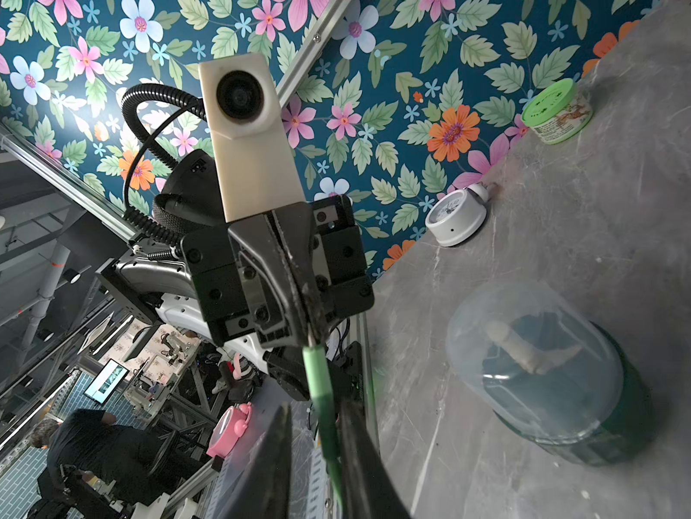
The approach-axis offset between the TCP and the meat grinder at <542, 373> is 6.3 centimetres.
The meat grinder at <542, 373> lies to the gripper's right.
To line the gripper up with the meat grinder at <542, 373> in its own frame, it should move 13.8 centimetres right and 4.8 centimetres down.
